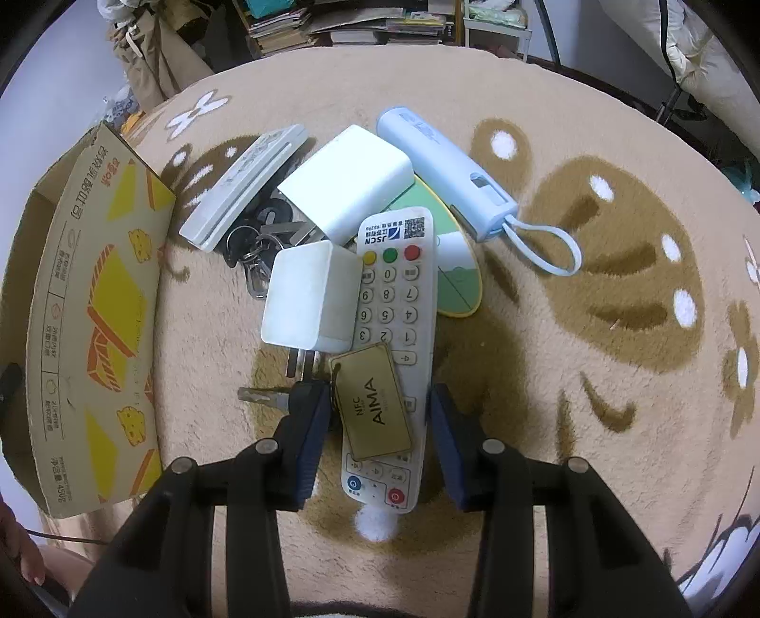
Going straight from the rug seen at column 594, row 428 to the gold NFC tag seen at column 372, row 402 covers 12.5 centimetres.
From one end to the other, the gold NFC tag is roughly 4.8 centimetres.
